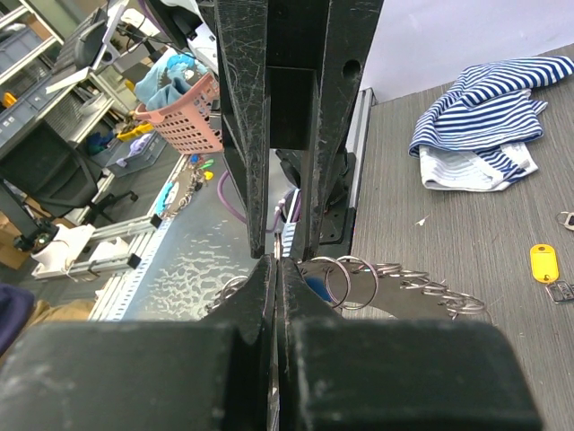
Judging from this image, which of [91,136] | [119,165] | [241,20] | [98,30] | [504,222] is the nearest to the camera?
[241,20]

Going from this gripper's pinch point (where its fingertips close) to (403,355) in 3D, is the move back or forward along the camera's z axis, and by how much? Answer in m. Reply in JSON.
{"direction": "back", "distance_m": 0.117}

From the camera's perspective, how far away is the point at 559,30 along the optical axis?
59.8 centimetres

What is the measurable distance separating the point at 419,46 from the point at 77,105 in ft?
14.363

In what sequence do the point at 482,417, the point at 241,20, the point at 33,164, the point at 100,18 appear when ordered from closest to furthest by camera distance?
the point at 482,417 < the point at 241,20 < the point at 100,18 < the point at 33,164

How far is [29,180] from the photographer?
2641 mm

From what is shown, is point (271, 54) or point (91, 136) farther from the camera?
point (91, 136)

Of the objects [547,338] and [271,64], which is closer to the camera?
[271,64]

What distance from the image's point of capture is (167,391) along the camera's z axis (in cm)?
3.1

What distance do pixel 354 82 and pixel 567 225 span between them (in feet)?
1.233

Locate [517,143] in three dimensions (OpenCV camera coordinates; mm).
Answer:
(322, -104, 476)

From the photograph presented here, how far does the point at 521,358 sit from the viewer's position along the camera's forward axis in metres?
0.334

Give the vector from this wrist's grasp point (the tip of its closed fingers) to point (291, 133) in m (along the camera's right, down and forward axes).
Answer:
(0.007, -0.062, 0.031)

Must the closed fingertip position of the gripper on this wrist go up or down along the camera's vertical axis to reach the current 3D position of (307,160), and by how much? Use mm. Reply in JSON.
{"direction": "up", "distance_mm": 44}

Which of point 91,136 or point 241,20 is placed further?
point 91,136

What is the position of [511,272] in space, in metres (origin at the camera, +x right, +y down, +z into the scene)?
(0.254, 0.059, 0.387)

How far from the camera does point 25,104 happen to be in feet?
10.936

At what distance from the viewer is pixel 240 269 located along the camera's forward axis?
2.006 ft

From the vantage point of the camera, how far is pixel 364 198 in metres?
0.573

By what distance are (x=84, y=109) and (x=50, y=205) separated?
1.828 meters

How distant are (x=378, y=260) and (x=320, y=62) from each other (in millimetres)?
377

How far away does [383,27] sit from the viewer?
26.23 inches

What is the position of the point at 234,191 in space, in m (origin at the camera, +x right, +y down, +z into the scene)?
(-0.106, -0.062, 0.784)

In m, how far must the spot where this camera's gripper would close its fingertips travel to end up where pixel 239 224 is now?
0.554

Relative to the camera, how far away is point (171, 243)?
0.780 metres

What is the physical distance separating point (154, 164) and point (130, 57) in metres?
2.760

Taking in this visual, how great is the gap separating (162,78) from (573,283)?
964 mm
